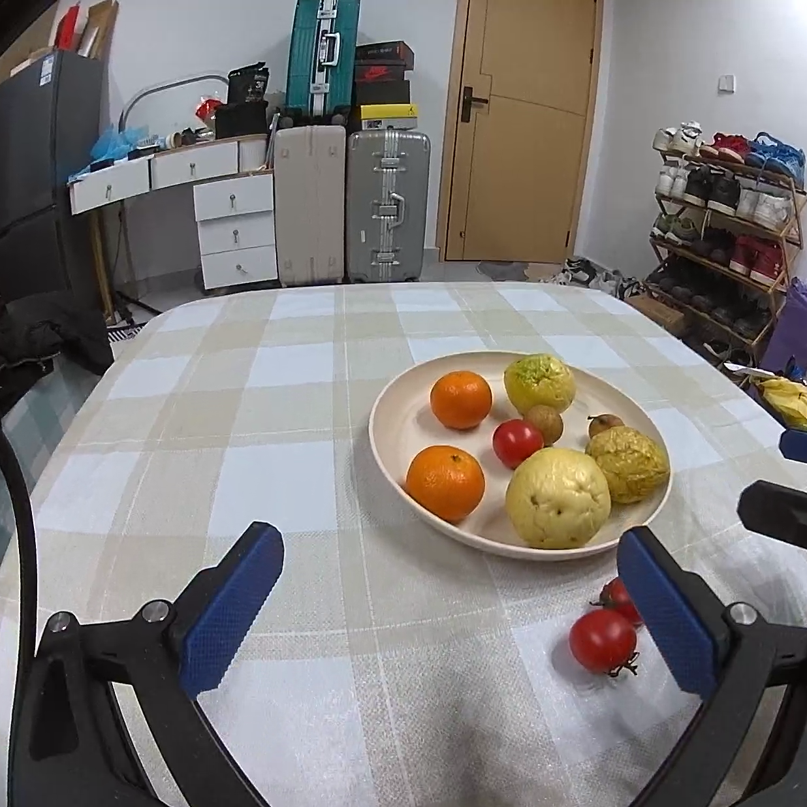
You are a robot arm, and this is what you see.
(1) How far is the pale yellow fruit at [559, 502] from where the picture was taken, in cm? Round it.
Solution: 20 centimeters
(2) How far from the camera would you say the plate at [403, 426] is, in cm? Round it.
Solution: 31 centimeters
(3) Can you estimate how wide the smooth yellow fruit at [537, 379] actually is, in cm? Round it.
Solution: 6 centimeters
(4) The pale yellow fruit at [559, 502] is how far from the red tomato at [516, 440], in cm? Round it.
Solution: 8 centimeters
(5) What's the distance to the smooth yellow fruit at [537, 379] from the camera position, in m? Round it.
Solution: 0.32 meters
